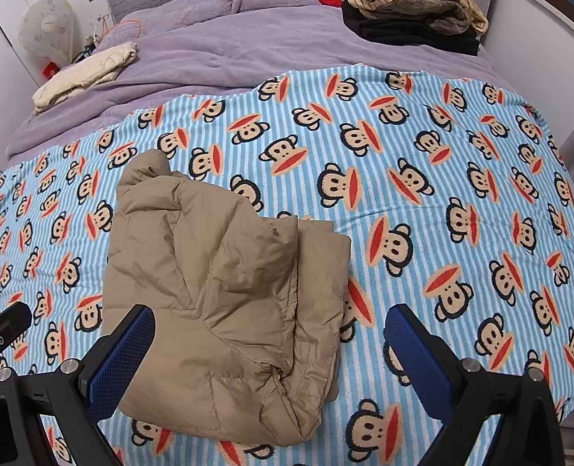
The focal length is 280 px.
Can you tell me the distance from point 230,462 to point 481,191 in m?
0.56

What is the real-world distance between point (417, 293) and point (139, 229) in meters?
0.36

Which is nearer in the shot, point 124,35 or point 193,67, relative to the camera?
point 193,67

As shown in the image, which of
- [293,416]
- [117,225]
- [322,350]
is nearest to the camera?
[293,416]

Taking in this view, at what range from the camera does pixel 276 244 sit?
0.25m

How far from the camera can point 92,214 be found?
0.44 m

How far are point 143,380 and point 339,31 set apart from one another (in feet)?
2.94

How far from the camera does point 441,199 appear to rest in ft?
1.29

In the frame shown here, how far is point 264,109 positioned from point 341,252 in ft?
1.22

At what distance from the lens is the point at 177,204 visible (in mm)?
300

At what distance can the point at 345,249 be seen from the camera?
0.30 metres

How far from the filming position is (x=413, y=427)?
244 millimetres

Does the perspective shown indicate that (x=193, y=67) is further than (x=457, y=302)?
Yes

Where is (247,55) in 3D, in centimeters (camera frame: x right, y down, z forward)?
(-9.7, -46.6, 60.7)

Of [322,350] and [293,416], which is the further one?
[322,350]

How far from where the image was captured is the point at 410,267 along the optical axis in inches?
14.00

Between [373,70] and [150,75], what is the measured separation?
585 millimetres

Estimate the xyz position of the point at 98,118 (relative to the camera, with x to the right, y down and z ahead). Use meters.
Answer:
(-0.545, -0.336, 0.610)

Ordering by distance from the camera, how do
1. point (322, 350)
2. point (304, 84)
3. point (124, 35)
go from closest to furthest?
point (322, 350), point (304, 84), point (124, 35)

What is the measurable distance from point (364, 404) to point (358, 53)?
74.2 cm

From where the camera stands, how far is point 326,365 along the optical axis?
0.25 meters

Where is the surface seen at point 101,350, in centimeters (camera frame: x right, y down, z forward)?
(-6.3, 4.1, 7.2)

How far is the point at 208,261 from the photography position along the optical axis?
0.26 metres
